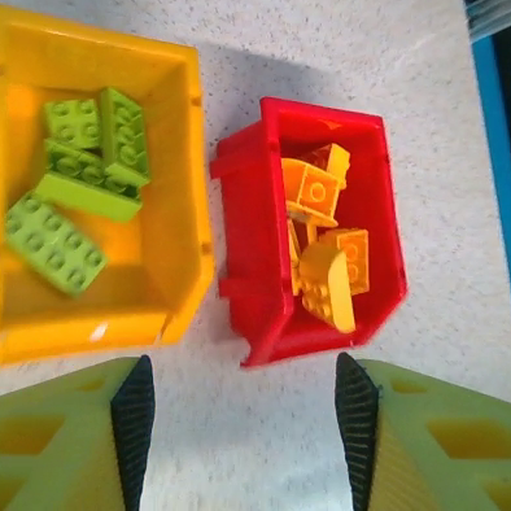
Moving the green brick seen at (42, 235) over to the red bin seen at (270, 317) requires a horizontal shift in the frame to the right.
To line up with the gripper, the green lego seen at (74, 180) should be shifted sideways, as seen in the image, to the right.
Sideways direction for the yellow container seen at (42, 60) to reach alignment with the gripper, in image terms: right.
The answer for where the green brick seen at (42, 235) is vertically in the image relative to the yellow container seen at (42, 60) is down.
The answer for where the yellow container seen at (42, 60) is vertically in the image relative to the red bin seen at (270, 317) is up.
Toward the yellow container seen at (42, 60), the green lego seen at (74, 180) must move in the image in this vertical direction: up.
